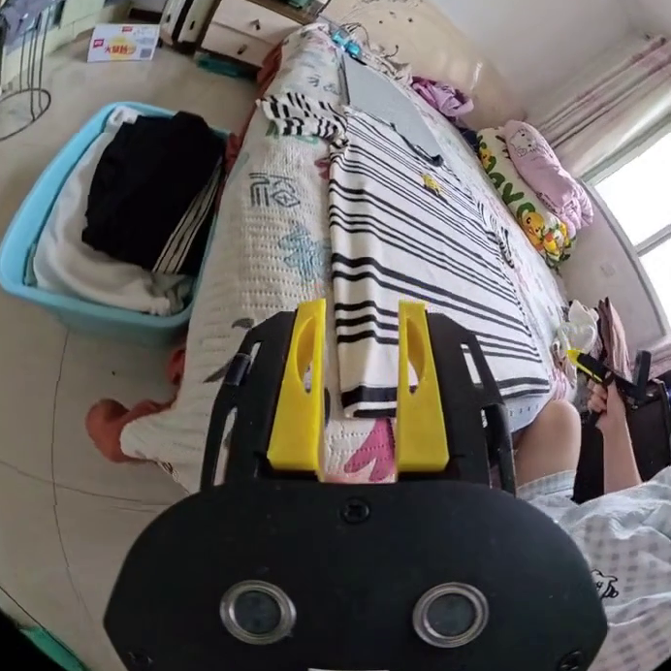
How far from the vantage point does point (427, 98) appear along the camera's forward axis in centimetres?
128.0

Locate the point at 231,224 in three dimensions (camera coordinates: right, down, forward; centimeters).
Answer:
(-11.7, -11.8, 27.2)

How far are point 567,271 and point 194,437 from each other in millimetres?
2126

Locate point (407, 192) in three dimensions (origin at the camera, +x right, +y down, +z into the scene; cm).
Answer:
(13.1, -26.0, 44.1)

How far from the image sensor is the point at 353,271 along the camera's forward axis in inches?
11.08

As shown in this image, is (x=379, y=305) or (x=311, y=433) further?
(x=379, y=305)

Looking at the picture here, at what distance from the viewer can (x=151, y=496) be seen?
1.516 ft

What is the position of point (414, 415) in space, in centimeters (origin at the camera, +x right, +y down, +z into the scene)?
(2.2, 2.3, 7.4)

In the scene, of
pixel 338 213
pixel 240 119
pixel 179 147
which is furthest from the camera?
pixel 240 119

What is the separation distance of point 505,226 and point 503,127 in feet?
3.608

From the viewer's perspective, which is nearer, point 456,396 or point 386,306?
point 456,396

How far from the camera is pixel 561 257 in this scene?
1.395m

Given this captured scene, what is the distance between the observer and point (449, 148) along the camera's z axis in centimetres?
95.5

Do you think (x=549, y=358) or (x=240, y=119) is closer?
(x=549, y=358)

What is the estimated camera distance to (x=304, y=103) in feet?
1.391

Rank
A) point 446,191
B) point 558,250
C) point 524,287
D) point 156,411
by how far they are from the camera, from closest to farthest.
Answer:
point 156,411 < point 446,191 < point 524,287 < point 558,250

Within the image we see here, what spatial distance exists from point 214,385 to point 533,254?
57.12 inches

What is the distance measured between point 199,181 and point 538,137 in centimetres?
188.6

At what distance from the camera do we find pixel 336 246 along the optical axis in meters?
0.284

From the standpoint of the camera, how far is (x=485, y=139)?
132.3cm

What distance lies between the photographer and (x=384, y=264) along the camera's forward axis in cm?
31.4

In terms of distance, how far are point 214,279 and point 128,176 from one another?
0.346m

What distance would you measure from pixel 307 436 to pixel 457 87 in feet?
7.992
